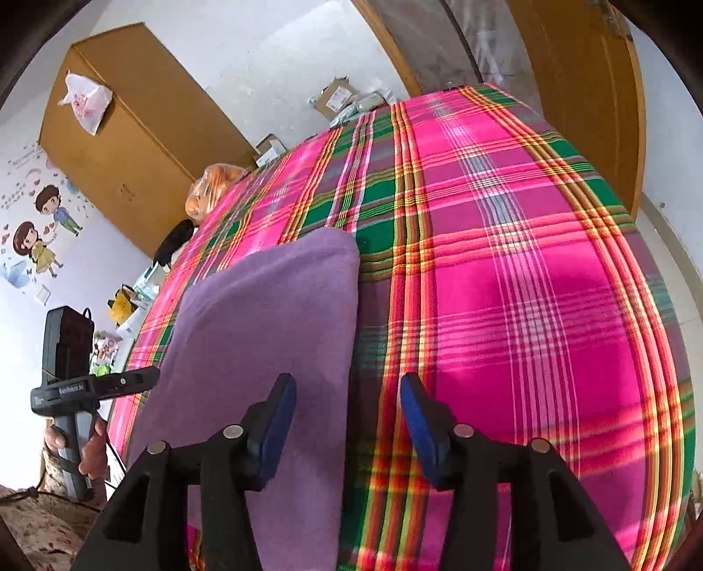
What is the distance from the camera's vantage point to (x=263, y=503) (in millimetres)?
112

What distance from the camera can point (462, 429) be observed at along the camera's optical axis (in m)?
0.08

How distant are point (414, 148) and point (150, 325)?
540 mm

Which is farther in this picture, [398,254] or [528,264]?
[398,254]

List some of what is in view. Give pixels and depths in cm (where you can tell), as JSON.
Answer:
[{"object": "cover", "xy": [527, 264], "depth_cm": 14.1}, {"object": "wooden wardrobe", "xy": [132, 145]}, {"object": "orange bag", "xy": [211, 189], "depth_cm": 82.6}]

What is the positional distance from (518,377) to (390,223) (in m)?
0.17

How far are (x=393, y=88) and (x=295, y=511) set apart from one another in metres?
1.52

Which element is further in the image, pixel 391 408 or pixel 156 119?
pixel 156 119

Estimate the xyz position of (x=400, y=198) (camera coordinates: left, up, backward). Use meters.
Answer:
(-0.050, 0.108, -0.244)

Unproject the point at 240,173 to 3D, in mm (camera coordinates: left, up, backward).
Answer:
(402, 506, -858)

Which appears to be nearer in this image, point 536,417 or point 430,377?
point 536,417

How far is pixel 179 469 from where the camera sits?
6.0 centimetres

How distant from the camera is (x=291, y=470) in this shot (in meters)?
0.12

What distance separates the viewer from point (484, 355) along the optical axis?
12.7cm

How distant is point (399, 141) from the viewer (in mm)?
337

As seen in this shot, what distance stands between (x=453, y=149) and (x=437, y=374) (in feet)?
0.88

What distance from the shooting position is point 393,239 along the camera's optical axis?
0.698 feet

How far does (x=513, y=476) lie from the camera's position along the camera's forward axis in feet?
0.20
